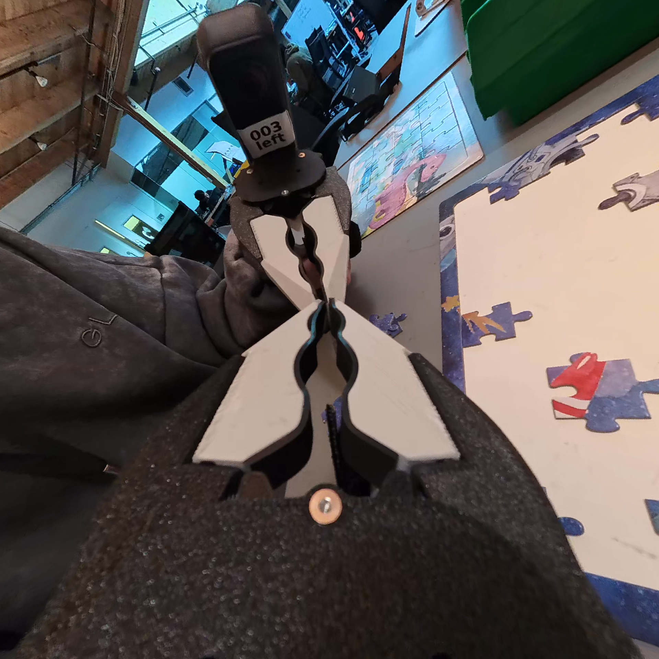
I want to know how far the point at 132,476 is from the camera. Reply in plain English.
I'd say 60 mm.

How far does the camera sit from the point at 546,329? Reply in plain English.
Estimated at 159 mm.

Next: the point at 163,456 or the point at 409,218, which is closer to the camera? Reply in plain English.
That would be the point at 163,456.

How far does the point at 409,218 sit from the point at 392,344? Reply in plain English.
Approximately 269 mm.

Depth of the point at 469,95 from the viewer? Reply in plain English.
Maybe 363 mm.

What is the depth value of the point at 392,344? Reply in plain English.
About 100 mm from the camera.

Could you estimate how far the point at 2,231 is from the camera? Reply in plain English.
It's about 308 mm away.

